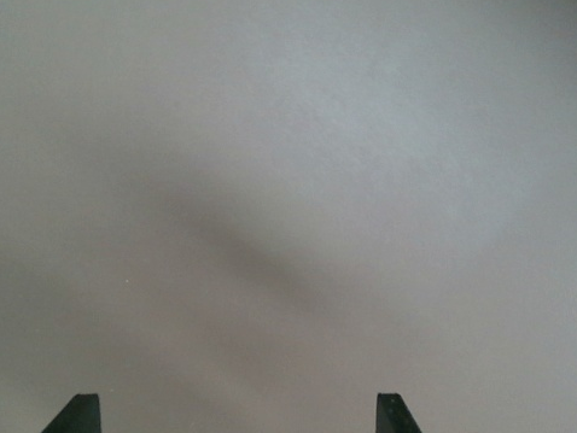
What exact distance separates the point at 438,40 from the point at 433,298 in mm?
244

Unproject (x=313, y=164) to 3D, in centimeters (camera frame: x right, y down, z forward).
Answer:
(2.3, -5.0, 45.3)

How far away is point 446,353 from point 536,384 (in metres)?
0.10

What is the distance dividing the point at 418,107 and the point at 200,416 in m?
0.39

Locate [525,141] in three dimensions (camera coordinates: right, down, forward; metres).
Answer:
(0.220, -0.069, 0.443)

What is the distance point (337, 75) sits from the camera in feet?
1.45

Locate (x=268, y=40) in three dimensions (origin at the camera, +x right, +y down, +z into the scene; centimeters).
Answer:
(-1.9, -16.4, 43.9)

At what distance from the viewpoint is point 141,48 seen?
0.44 metres

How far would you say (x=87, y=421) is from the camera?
137 millimetres

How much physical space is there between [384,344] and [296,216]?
159 millimetres

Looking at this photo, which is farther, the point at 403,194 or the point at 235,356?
the point at 235,356

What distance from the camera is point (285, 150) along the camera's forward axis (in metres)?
0.45

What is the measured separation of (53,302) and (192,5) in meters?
0.33

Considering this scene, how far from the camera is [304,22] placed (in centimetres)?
43.5

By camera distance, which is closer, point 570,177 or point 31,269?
point 570,177

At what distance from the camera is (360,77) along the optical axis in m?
0.44

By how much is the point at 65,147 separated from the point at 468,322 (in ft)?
1.44

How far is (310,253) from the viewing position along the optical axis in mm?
466

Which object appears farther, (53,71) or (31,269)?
(31,269)

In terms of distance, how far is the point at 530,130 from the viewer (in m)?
0.44

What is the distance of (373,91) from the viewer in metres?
0.44
